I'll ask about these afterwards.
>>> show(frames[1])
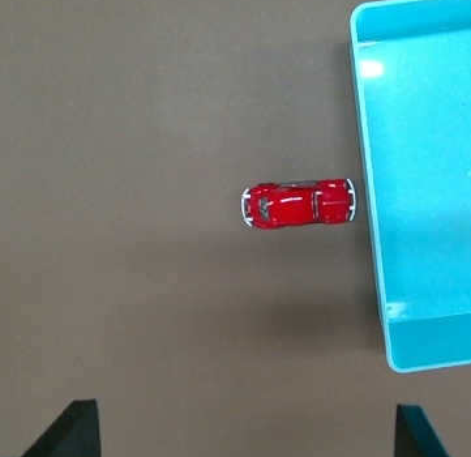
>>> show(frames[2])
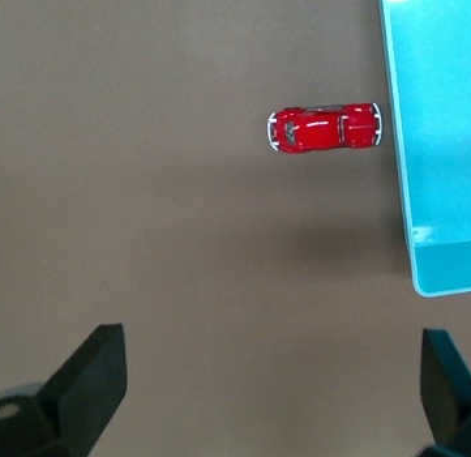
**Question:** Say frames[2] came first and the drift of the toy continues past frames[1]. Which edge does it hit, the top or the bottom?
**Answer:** the bottom

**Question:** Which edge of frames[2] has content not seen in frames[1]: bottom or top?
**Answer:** bottom

